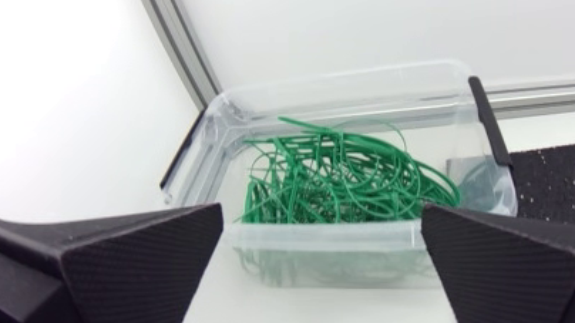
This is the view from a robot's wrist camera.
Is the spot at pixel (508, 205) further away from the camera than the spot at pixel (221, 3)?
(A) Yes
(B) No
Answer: (B)
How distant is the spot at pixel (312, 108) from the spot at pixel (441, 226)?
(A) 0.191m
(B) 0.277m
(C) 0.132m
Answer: (B)
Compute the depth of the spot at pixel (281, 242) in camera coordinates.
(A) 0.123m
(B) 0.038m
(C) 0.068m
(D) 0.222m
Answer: (D)
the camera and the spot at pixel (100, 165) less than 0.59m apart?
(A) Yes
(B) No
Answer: (A)
